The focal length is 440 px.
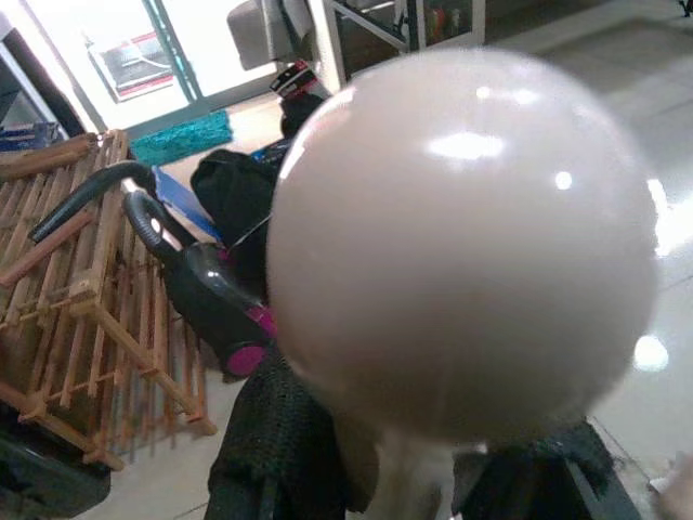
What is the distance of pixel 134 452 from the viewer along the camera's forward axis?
858mm

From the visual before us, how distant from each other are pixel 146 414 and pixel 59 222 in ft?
1.408

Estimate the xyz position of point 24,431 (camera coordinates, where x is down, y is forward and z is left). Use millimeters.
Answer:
(258, 660, 495)

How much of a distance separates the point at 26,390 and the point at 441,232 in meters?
0.843

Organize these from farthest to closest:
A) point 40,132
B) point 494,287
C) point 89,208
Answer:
point 40,132
point 89,208
point 494,287

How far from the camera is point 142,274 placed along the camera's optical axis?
845 millimetres

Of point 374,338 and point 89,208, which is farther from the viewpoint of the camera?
point 89,208

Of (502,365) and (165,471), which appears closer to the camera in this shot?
(502,365)

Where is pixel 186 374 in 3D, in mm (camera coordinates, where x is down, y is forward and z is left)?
(224, 866, 326)

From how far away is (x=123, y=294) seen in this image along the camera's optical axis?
0.815m

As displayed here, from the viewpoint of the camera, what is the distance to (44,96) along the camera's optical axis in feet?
4.699

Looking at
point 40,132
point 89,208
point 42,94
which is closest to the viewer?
point 89,208

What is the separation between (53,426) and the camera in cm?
69.0

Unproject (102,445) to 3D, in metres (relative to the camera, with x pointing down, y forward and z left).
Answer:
(0.337, 0.796, 0.455)

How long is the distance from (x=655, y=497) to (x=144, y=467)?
868mm

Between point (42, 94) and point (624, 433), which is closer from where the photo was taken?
point (624, 433)

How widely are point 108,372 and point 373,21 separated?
924 mm

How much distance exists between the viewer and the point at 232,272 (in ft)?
2.755

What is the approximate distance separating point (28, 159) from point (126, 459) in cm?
62.3

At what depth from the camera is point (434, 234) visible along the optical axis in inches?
1.75

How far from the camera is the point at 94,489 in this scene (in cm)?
78.5

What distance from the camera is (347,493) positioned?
0.213ft

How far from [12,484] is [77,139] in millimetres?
629
